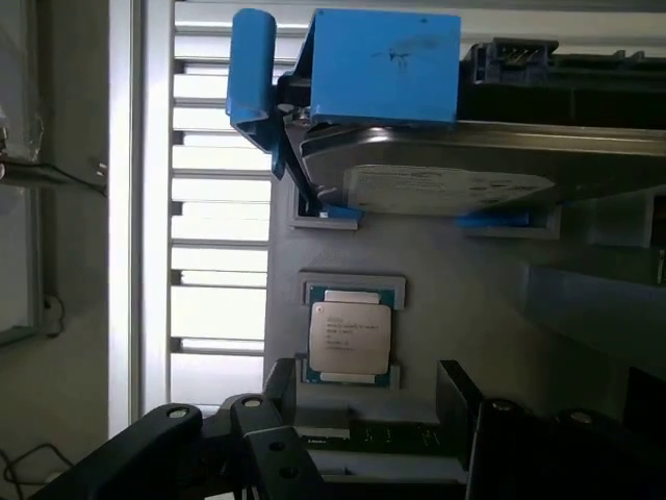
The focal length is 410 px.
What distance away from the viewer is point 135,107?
23.3 centimetres

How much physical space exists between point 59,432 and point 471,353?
1280mm

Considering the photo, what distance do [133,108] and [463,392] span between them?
0.225 metres

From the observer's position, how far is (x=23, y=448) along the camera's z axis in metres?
1.118

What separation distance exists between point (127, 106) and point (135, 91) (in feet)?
0.035

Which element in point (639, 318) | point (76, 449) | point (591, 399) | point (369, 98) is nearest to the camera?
point (369, 98)

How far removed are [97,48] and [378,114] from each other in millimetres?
1238

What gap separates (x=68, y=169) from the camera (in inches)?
41.21

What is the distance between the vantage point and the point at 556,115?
7.7cm

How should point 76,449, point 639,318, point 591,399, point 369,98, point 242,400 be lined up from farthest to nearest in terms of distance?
point 76,449 → point 591,399 → point 639,318 → point 242,400 → point 369,98

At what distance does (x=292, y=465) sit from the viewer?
0.077 m

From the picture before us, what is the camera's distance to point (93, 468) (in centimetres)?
7.6

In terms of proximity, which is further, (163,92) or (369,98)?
(163,92)

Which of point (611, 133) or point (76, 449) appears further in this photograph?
point (76, 449)

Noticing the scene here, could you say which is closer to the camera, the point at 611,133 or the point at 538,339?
the point at 611,133

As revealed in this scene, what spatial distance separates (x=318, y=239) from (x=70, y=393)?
118.1cm

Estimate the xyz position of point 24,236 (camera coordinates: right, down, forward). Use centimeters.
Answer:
(-72.4, -4.2, 95.3)

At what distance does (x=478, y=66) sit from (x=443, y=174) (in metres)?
0.036

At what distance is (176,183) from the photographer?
235mm

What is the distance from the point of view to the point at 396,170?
4.21 inches

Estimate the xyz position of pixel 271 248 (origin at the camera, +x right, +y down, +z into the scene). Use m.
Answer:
(-0.034, -0.004, 0.229)

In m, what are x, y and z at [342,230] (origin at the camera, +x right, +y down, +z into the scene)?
(0.006, -0.013, 0.226)

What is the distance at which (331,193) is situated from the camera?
0.155m
